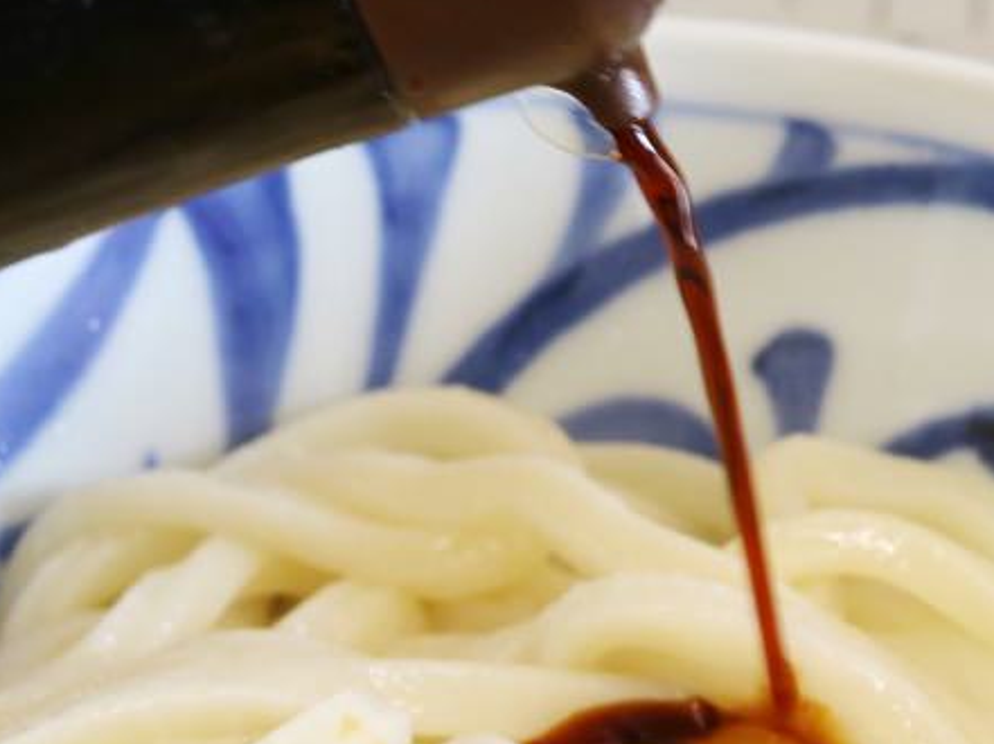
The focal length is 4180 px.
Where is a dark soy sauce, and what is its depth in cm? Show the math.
Location: (704, 319)
Edges: (620, 57), (794, 709)
Apparent size = √((794 - 620)² + (709 - 57)²) = 675 px
True size ≈ 5.2 cm
Depth = focal length · true size / apparent size = 4180 · 5.2 / 675 = 32.2 cm
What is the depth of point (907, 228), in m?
0.376
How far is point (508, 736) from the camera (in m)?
0.357
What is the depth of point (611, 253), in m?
0.386
